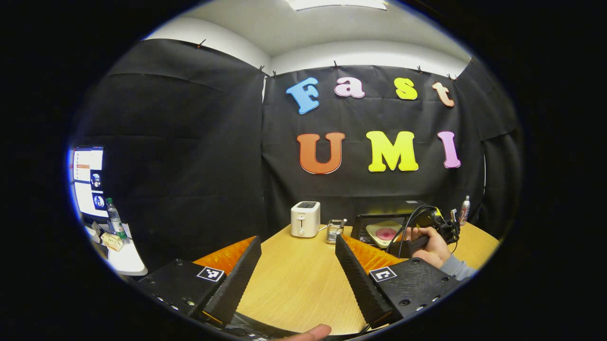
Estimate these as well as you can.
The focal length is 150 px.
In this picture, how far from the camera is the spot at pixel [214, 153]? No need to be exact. Roughly 70cm
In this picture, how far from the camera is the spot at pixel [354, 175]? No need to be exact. Roughly 89cm
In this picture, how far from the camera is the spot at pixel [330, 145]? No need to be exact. Roughly 94cm
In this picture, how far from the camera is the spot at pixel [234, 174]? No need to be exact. Roughly 81cm
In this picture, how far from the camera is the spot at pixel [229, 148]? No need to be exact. Roughly 79cm
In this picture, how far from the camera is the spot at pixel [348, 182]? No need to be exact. Roughly 89cm
